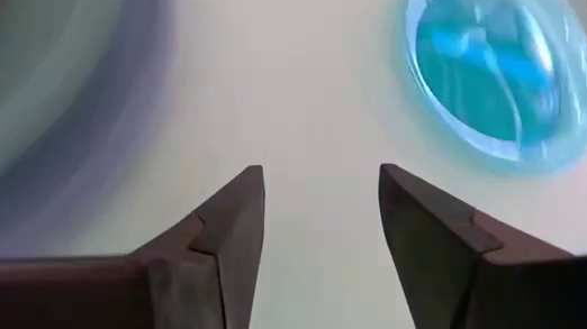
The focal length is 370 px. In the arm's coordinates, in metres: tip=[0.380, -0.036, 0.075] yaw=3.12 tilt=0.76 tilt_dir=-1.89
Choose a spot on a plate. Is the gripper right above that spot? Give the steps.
Plate: pixel (7, 81)
Going straight down, the gripper lands at: (264, 221)
Gap right in the image ≈ -0.118 m
Gap up in the image ≈ 0.051 m
Image right, in the arm's axes = (cos(yaw), sin(yaw)) = (cos(3.12), sin(3.12)) = (-1.000, 0.022)
Image up, in the arm's axes = (-sin(yaw), cos(yaw)) = (-0.022, -1.000)
Move = gap right * image right + gap up * image up = -0.118 * (-1.000, 0.022) + 0.051 * (-0.022, -1.000) = (0.117, -0.054) m
Target = tip + move = (0.380, -0.036) + (0.117, -0.054) = (0.497, -0.090) m
Length of the move = sqrt(0.117^2 + (-0.054)^2) = 0.129 m
Lined up (within 0.02 m)? 0.129 >= 0.02, so no
